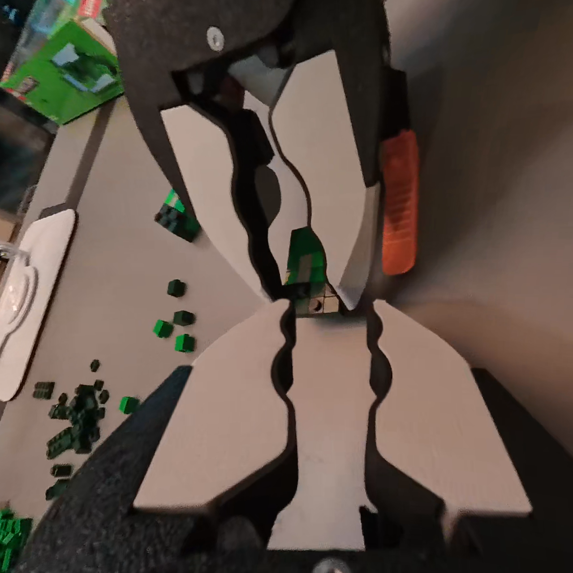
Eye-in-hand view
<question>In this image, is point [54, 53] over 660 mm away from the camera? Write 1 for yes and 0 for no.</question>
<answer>0</answer>
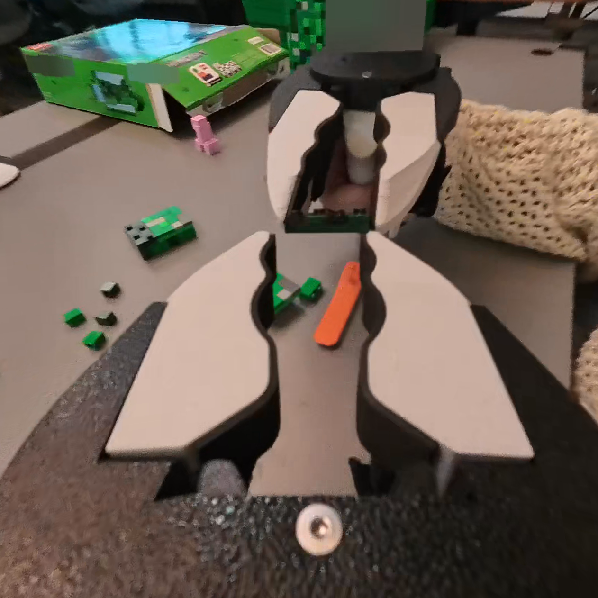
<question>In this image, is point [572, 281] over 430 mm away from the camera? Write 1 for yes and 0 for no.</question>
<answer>0</answer>
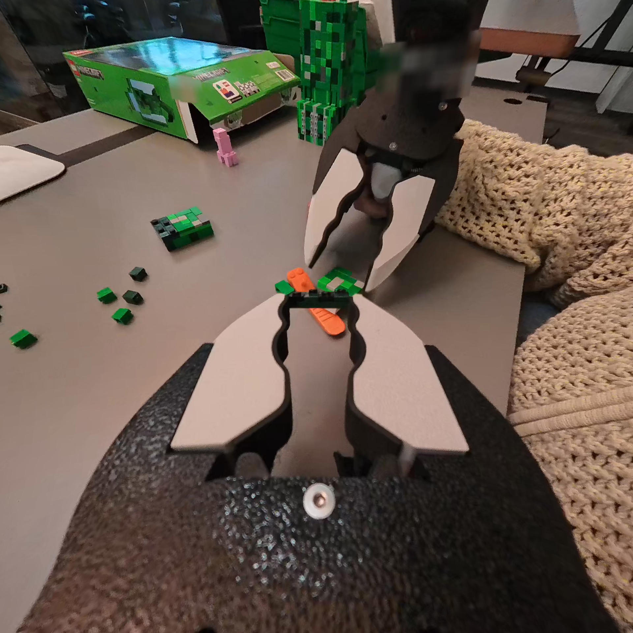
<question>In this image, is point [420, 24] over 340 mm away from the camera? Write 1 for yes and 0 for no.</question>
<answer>0</answer>
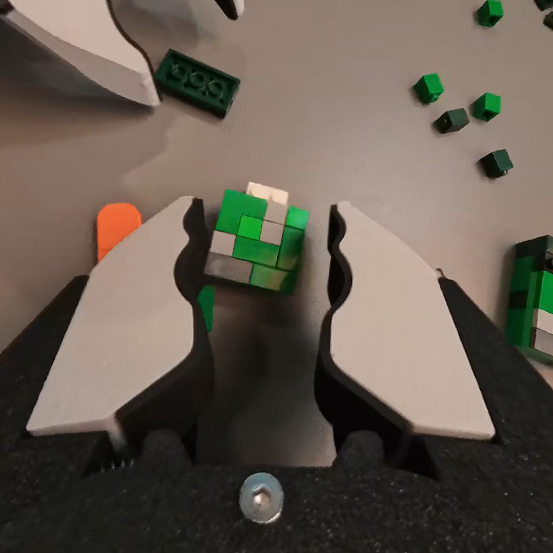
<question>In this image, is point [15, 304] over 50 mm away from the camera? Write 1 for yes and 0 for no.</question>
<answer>1</answer>
